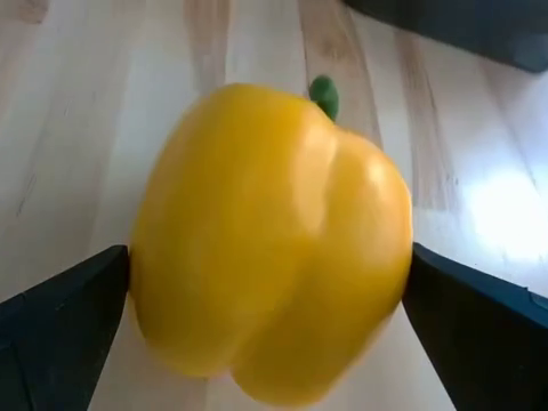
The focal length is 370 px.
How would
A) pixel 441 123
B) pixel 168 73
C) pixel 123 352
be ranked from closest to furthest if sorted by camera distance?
pixel 123 352 < pixel 168 73 < pixel 441 123

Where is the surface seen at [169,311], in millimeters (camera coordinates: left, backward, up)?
(23, -80, -23)

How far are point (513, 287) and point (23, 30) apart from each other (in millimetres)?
171

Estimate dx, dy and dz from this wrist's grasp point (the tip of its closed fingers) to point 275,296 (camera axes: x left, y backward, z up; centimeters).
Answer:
(-0.1, 3.1, 0.0)

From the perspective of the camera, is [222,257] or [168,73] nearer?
[222,257]

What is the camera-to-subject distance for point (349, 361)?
8.9cm

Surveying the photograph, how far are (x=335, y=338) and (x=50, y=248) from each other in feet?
0.27

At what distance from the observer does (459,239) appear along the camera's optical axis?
15.8 cm

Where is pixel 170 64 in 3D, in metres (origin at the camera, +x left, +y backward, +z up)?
(0.041, -0.145, 0.056)

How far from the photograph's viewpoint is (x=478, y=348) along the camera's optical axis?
0.262 feet

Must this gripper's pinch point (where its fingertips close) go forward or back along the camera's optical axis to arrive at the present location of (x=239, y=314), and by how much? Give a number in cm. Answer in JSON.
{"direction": "back", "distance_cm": 3.2}

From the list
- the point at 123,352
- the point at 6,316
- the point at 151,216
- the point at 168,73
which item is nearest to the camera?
the point at 6,316

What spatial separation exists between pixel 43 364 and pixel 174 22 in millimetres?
140

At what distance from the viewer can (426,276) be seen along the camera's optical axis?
0.10 m

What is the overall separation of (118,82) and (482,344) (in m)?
0.14

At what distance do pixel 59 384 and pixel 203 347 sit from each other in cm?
2.9

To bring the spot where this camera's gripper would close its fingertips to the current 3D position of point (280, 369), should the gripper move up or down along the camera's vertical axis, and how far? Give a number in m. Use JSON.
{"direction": "down", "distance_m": 0.019}

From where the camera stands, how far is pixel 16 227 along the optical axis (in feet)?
0.34

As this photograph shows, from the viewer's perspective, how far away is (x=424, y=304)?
3.83 inches

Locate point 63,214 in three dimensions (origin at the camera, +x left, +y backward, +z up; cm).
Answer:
(6.5, -10.9, -0.3)

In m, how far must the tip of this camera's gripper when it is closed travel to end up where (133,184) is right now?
0.05

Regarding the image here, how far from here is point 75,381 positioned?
0.07 m

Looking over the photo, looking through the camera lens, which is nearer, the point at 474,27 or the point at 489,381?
the point at 489,381

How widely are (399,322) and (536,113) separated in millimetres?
154

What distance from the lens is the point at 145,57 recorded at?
142 millimetres

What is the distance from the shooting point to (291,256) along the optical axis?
7.8cm

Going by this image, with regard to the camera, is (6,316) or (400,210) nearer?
(6,316)
